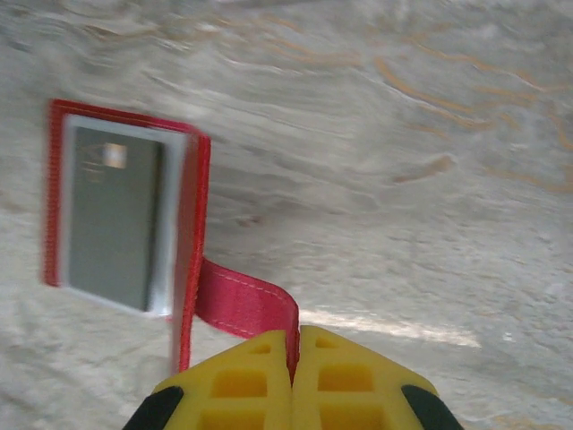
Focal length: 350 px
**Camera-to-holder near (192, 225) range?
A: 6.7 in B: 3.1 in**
A

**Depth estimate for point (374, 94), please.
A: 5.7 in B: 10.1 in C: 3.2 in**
A

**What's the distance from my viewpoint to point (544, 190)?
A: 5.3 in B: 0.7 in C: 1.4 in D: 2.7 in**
A

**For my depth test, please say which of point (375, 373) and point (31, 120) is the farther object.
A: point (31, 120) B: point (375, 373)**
A

